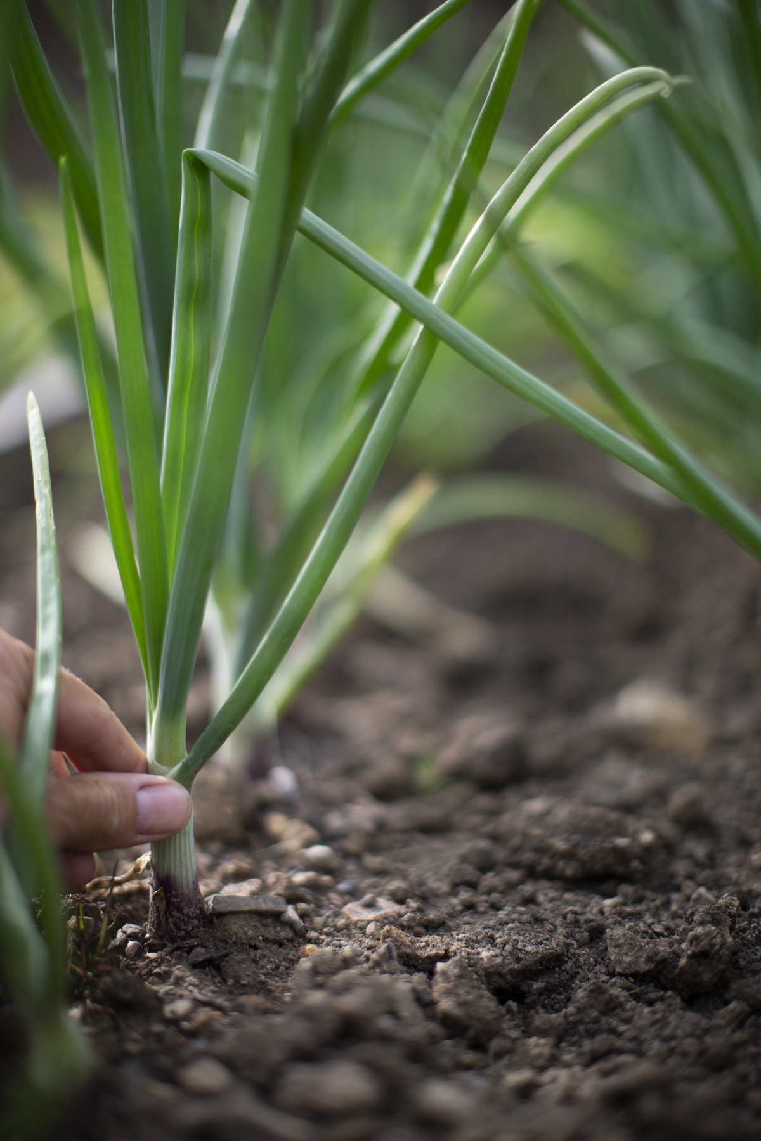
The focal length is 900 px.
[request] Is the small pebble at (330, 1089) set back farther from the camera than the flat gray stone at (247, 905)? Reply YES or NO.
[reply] NO
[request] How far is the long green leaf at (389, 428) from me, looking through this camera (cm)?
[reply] 26.7 centimeters
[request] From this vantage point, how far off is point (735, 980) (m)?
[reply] 0.267 meters
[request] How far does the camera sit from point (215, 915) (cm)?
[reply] 28.3 centimeters
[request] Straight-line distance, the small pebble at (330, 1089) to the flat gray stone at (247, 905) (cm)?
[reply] 8.4 centimeters
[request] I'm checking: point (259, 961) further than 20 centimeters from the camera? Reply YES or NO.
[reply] YES
